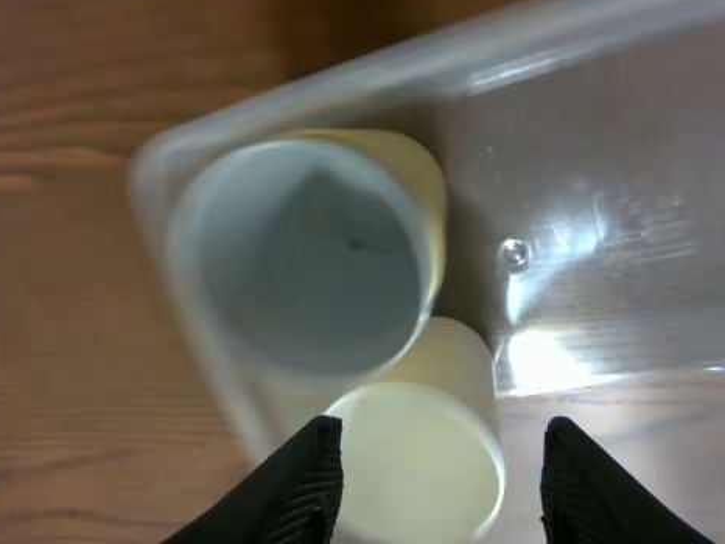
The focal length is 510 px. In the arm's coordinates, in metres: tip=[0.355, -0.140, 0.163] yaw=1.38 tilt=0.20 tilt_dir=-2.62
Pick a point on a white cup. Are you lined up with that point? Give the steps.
White cup: pixel (423, 465)
Spot straight below the gripper: (475, 238)
Offset right in the picture ≈ -0.012 m
Offset up in the picture ≈ -0.064 m
Picture right, in the arm's axes = (cos(yaw), sin(yaw)) = (cos(1.38), sin(1.38)) = (0.190, 0.982)
Picture up, in the arm's axes = (-sin(yaw), cos(yaw)) = (-0.982, 0.190)
Move = offset right * picture right + offset up * picture up = -0.012 * (0.190, 0.982) + (-0.064) * (-0.982, 0.190) = (0.061, -0.024) m
Goal = tip + move = (0.355, -0.140) + (0.061, -0.024) = (0.416, -0.164) m
Length of the move = sqrt(0.061^2 + (-0.024)^2) = 0.066 m
Lined up (within 0.02 m)? 0.066 >= 0.02, so no
